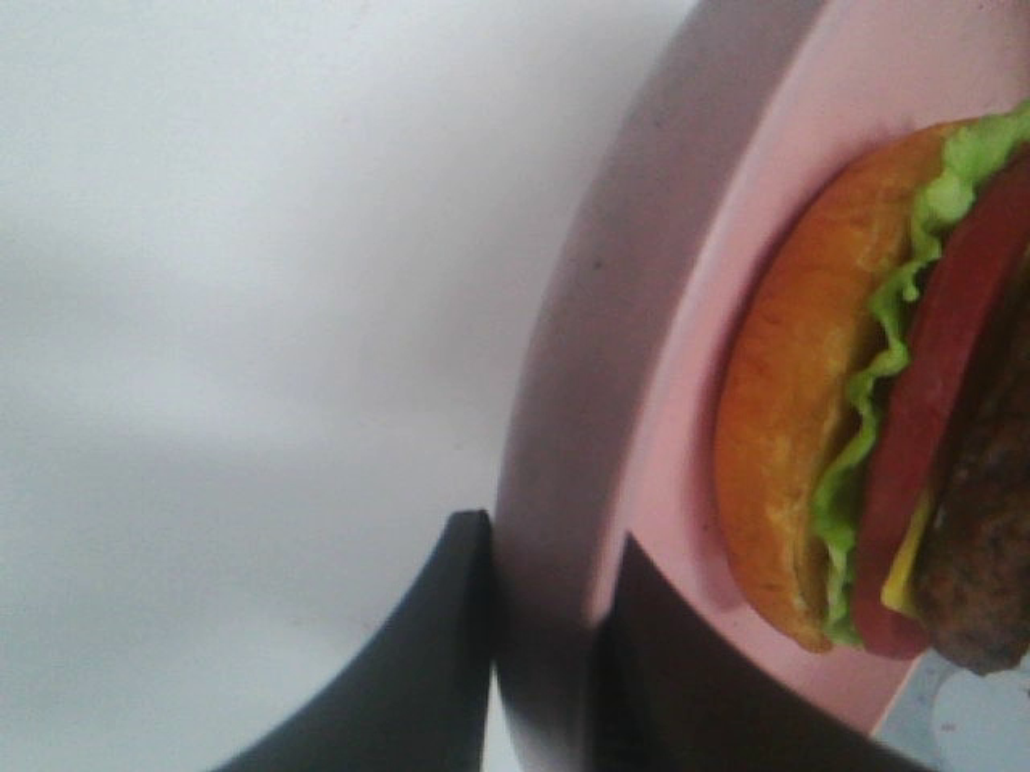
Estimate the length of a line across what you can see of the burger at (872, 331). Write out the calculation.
Actual size ≈ 9.2 cm
Edges: (872, 150), (872, 652)
Size in pixels = 652 − 150 = 502 px
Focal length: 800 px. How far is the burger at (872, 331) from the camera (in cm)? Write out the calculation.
Distance from the camera = focal length × actual size / size in pixels = 800 × 9.2 / 502 = 14.7 cm
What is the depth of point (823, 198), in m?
0.151
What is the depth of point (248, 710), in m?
0.220
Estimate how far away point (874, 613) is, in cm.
14.0
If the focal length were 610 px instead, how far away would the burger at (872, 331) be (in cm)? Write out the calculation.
Distance from the camera = focal length × actual size / size in pixels = 610 × 9.2 / 502 = 11.2 cm
